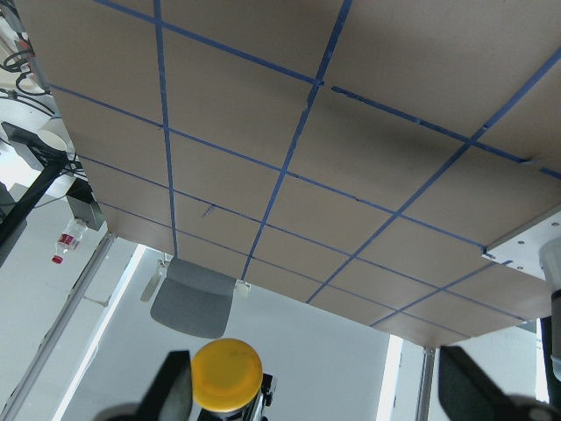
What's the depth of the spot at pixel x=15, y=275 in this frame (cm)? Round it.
That's 228 cm.
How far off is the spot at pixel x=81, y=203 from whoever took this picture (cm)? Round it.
The camera is 127 cm from the spot at pixel x=81, y=203.
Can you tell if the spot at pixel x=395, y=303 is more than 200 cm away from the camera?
no
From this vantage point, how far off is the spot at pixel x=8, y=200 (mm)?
Around 1111 mm.
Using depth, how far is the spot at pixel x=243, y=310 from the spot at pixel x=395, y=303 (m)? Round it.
That's roughly 1.40 m.
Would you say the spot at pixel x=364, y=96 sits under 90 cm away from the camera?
yes
